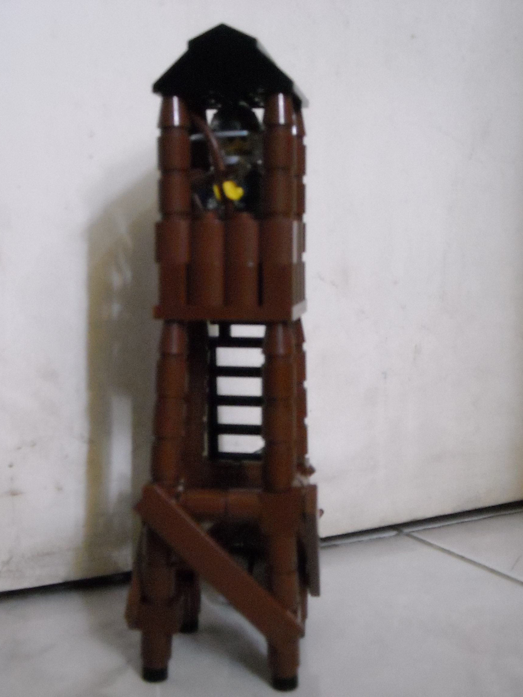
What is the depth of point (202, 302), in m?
0.209
